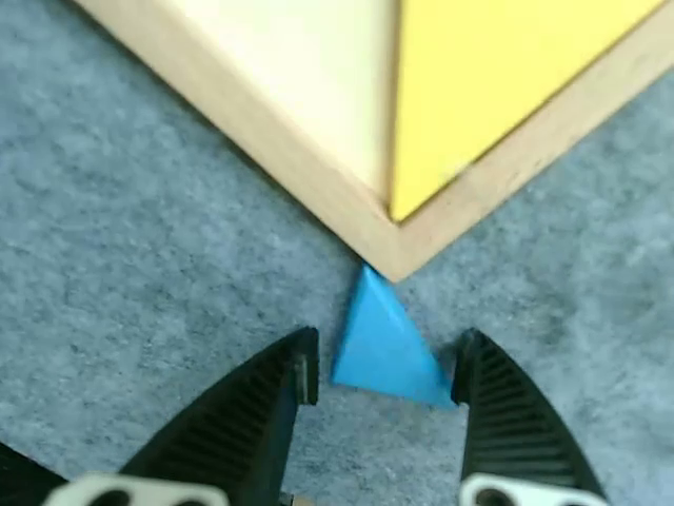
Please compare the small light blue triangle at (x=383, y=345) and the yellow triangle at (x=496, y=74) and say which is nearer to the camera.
Looks like the yellow triangle.
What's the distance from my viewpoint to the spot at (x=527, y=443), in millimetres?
That's 84 mm.
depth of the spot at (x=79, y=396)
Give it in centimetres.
Its depth is about 13.2 cm.
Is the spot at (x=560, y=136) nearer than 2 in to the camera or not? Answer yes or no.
no
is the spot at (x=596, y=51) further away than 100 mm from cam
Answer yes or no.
no
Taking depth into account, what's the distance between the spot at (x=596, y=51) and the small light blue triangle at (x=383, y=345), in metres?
~0.072 m
